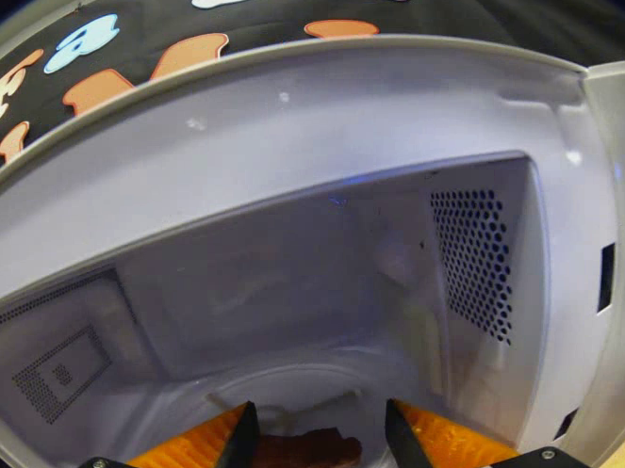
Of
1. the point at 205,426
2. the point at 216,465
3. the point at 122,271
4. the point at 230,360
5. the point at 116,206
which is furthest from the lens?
the point at 230,360

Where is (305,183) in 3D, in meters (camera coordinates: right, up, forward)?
(-0.001, 0.010, 0.052)

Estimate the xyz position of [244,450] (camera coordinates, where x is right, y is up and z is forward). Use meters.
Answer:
(-0.031, -0.105, 0.095)

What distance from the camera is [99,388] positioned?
7.95 inches

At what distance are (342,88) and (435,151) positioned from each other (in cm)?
2.2

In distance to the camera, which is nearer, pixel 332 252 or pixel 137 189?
pixel 137 189

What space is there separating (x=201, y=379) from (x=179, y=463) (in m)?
0.240

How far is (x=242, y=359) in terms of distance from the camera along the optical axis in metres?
0.290

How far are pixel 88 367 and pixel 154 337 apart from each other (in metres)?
0.089

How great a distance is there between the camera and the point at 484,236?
8.5cm

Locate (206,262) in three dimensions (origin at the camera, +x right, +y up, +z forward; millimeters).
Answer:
(-99, -28, 269)

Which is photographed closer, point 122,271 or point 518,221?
point 518,221

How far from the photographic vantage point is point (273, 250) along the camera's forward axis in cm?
27.1

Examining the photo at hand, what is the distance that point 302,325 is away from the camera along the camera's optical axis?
0.286 metres

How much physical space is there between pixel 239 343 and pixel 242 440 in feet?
0.643

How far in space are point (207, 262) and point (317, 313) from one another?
12.0 cm

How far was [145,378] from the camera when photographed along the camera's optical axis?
0.264 meters

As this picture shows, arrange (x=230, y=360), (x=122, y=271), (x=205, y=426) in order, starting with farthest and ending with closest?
1. (x=230, y=360)
2. (x=122, y=271)
3. (x=205, y=426)

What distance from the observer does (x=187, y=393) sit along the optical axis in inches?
9.98

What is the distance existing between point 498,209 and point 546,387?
0.067 m

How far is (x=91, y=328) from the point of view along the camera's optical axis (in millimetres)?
227

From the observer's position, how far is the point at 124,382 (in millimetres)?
241
